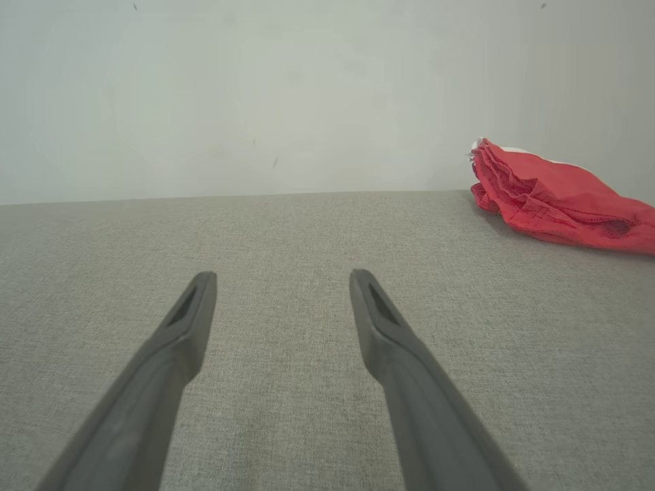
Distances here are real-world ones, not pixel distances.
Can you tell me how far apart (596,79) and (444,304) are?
0.503m

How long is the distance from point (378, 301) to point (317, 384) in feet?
0.353

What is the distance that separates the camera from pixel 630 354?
20.1 centimetres

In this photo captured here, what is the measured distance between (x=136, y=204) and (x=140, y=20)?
0.294 metres

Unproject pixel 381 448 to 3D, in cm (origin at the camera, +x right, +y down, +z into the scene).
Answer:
(2.6, 9.7, 15.4)

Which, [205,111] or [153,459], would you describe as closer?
[153,459]

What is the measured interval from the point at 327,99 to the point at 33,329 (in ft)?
1.583

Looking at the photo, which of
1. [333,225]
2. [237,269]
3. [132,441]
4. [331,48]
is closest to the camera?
[132,441]

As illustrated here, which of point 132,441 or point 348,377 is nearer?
point 132,441

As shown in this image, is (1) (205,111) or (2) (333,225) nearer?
(2) (333,225)

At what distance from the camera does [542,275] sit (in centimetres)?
26.3

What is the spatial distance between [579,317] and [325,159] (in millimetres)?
436

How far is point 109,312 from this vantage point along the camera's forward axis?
0.742ft

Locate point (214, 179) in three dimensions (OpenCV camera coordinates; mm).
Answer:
(-206, -122, 594)

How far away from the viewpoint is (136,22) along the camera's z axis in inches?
19.15

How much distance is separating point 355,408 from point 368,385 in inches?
0.64

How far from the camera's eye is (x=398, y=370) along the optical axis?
0.075 metres

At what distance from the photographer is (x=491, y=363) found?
7.65 inches

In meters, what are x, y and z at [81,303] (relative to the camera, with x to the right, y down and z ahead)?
(-0.192, 0.044, 0.236)

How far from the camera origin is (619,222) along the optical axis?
0.289m

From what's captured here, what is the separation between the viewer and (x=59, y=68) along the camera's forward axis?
0.514 m

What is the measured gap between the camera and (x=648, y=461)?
149 millimetres

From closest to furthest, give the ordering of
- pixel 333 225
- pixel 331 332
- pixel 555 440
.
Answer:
pixel 555 440 → pixel 331 332 → pixel 333 225
